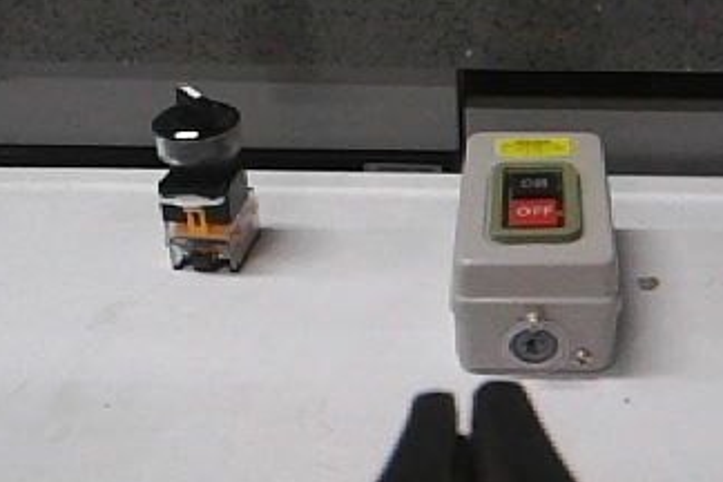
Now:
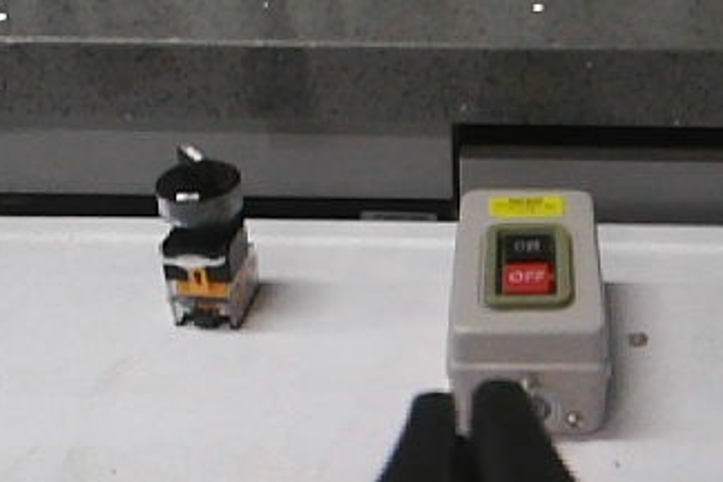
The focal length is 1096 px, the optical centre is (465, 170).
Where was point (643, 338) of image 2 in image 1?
[654, 281]
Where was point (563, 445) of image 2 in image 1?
[570, 390]
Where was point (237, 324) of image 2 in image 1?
[237, 268]
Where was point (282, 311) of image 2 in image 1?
[283, 256]
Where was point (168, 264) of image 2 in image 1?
[166, 205]
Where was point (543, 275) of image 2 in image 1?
[551, 210]
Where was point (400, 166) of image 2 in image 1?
[404, 117]
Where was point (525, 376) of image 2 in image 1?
[532, 309]
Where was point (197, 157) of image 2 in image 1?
[195, 95]
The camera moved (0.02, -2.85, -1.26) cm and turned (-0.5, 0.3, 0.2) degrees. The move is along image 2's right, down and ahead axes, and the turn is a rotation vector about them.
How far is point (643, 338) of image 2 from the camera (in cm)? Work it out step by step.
Same point in image 1: (654, 281)
Lens distortion: small
Without the rotation = (654, 281) rotated by (0.5, -0.3, -0.2) degrees = (648, 271)
Shift in y = 271 - 338 = -67 px
Pixels from centre = 271 - 170 = 101 px
Depth = (focal length × move down - pixels from centre × move ahead) / shift = (1096 × (-2.85) - 101 × (-1.26)) / (-67) = (-3123.6 - (-127.26)) / (-67) = -2996.34 / (-67) = 44.7 cm
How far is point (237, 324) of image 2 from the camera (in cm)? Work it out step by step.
Same point in image 1: (237, 268)
Lens distortion: small
Without the rotation = (237, 268) rotated by (0.5, -0.3, -0.2) degrees = (232, 259)
Shift in y = 259 - 324 = -65 px
Pixels from centre = 259 - 170 = 89 px
Depth = (focal length × move down - pixels from centre × move ahead) / shift = (1096 × (-2.85) - 89 × (-1.26)) / (-65) = (-3123.6 - (-112.14)) / (-65) = -3011.46 / (-65) = 46.3 cm
